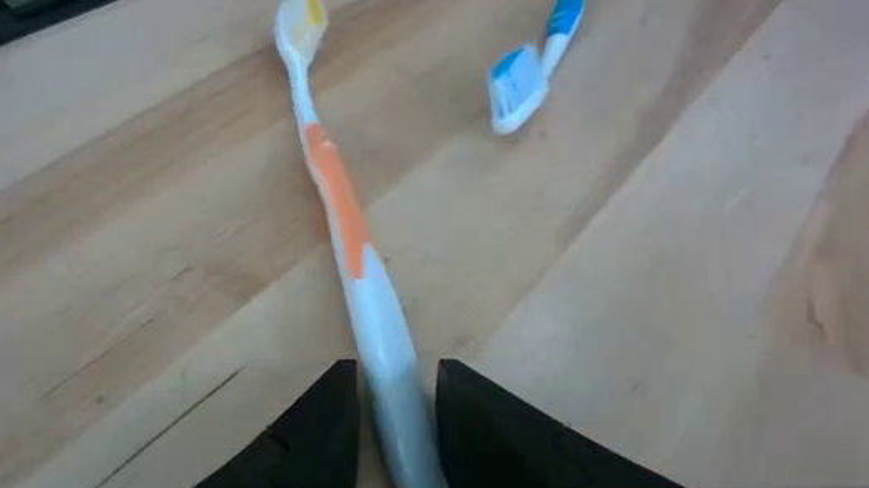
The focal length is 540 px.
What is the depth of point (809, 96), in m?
0.179
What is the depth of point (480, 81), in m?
0.176
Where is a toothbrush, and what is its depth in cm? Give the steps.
Pixel: (378, 320)
Endpoints: (346, 303), (393, 291)
Apparent size = sqrt((393 - 346)**2 + (303 - 291)**2) = 49 px
True size ~ 1.0 cm
Distance from the camera = focal length * true size / apparent size = 540 * 1.0 / 49 = 11.0 cm
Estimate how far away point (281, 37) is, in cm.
16.8
